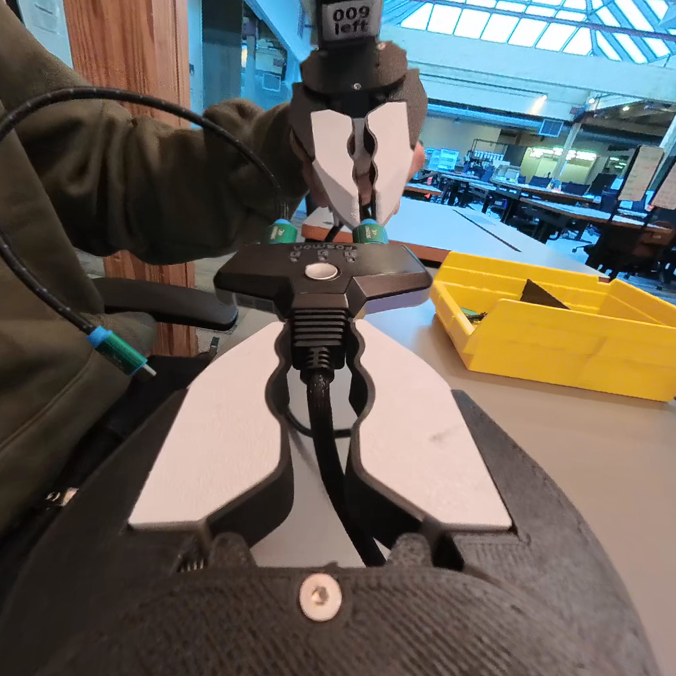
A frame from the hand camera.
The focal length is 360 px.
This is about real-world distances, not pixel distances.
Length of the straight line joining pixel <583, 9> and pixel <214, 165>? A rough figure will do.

747 cm

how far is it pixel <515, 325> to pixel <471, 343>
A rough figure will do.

5 cm

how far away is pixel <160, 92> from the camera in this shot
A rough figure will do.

74 cm

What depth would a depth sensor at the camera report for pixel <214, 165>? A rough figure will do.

33 cm

